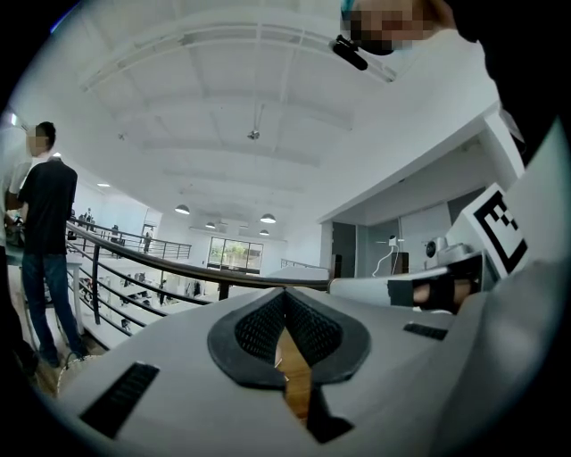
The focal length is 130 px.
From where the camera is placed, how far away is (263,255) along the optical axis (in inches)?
269.55

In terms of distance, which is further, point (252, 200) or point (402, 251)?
point (252, 200)

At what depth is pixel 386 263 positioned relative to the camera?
3143 millimetres

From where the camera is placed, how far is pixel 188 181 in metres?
4.26

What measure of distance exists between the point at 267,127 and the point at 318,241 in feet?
10.40

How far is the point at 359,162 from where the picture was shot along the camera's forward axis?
6.278ft

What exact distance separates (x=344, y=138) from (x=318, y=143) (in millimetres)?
619

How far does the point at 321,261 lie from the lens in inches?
139.38

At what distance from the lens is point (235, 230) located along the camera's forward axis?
671.3 centimetres

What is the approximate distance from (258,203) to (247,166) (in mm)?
2108

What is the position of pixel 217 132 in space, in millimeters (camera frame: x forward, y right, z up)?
(2594, -1560, 2158)

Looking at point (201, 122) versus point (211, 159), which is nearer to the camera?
point (201, 122)

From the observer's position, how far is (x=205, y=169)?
154.61 inches

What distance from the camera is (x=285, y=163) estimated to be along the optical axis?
353.2 centimetres

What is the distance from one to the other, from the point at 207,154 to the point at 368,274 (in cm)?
607.1

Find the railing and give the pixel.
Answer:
[135,252]

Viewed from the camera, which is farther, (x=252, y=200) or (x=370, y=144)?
(x=252, y=200)

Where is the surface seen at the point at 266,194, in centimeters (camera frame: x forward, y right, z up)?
(506.3, -67.8, 117.4)
